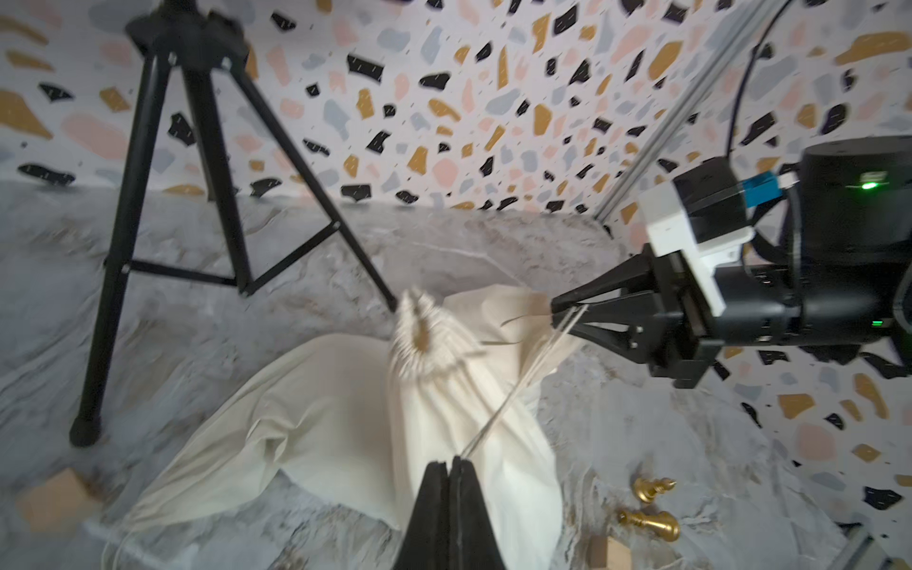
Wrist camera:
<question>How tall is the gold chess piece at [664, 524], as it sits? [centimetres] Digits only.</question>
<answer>2.6</answer>
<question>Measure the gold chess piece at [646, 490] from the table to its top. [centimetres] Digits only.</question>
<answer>4.5</answer>
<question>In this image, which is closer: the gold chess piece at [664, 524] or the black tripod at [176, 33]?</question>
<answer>black tripod</answer>
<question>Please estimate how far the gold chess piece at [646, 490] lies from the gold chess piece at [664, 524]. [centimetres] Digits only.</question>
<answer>3.6</answer>
